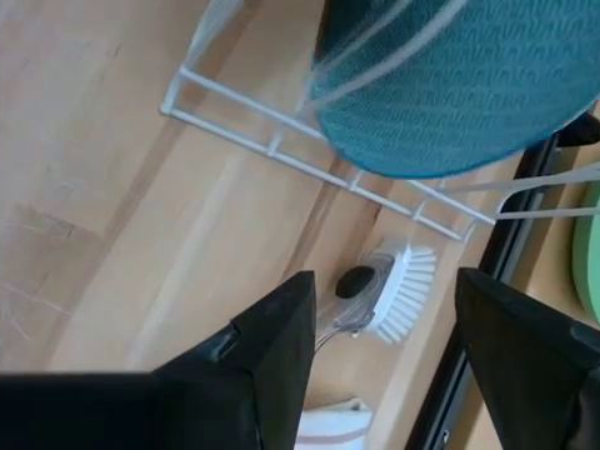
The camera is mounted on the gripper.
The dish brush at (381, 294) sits 21 cm from the gripper's fingertips.
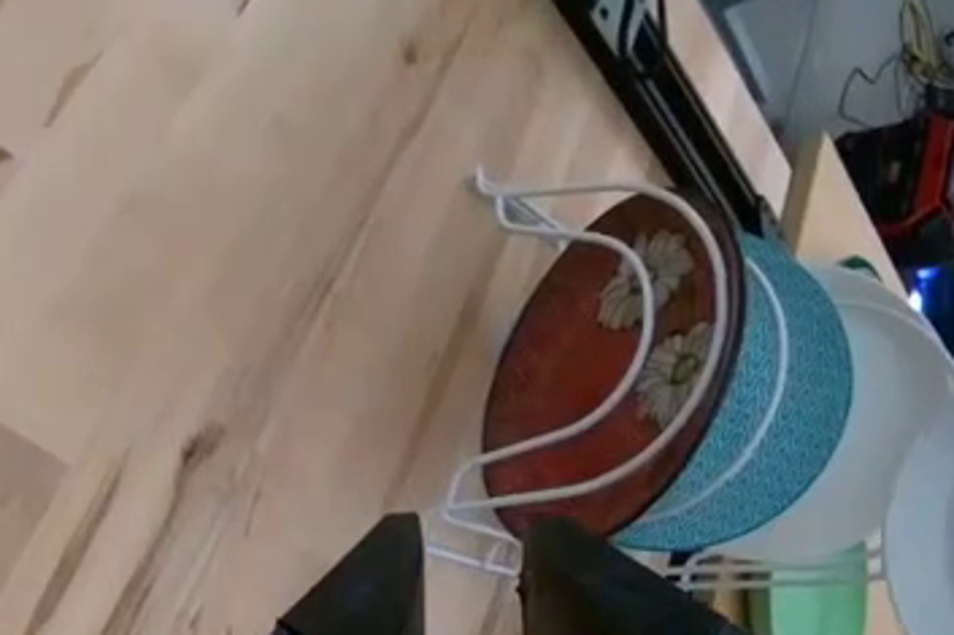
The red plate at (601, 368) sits 41 cm from the gripper's fingertips.
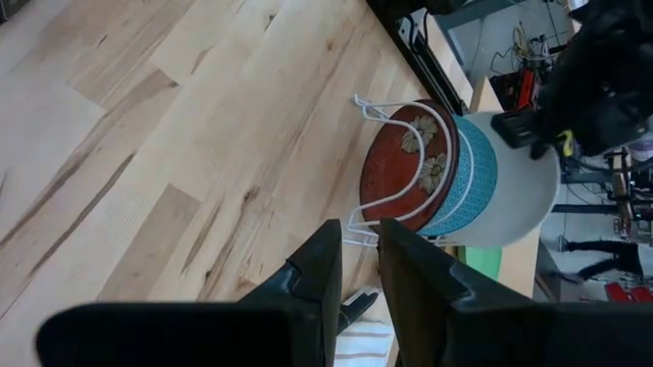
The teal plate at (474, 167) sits 45 cm from the gripper's fingertips.
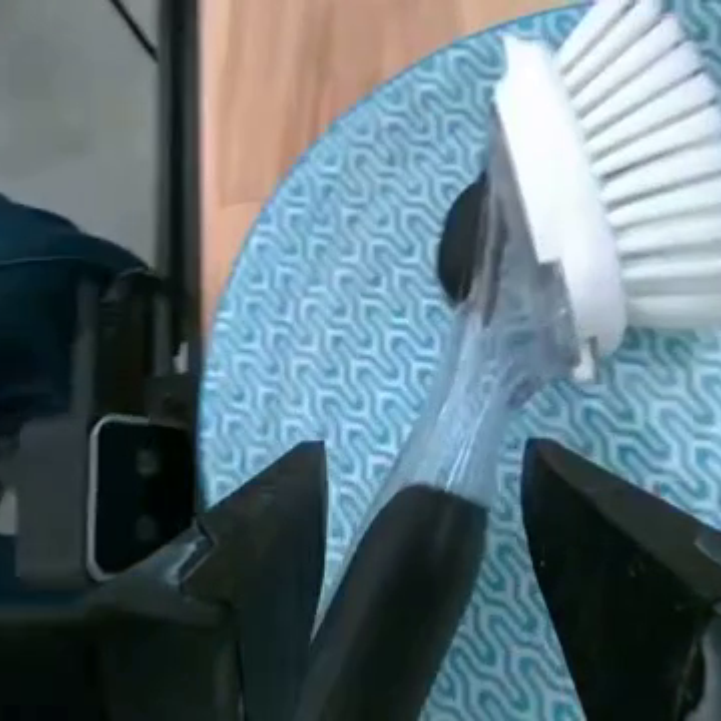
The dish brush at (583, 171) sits 7 cm from the gripper's fingertips.
